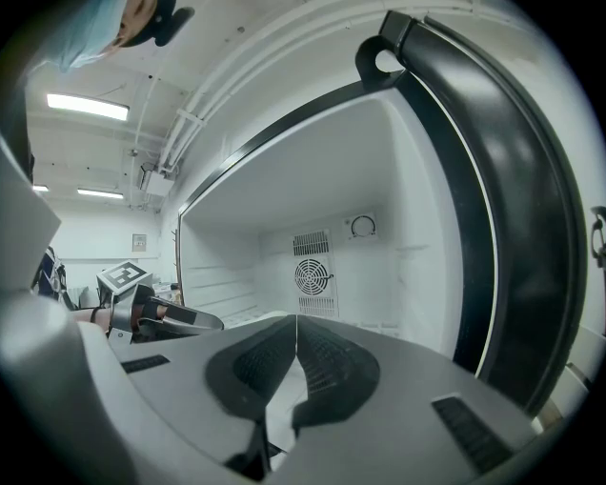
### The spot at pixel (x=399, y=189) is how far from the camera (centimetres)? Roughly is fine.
Approximately 11 centimetres.

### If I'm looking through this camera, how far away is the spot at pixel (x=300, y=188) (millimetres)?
Around 189 millimetres.

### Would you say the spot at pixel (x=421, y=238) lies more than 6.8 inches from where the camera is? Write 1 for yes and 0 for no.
0

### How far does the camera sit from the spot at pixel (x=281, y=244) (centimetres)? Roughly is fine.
36 centimetres.

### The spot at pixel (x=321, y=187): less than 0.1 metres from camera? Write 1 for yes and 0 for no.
0

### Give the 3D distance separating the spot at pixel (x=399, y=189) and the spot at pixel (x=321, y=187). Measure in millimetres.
Around 103 millimetres, point to point.

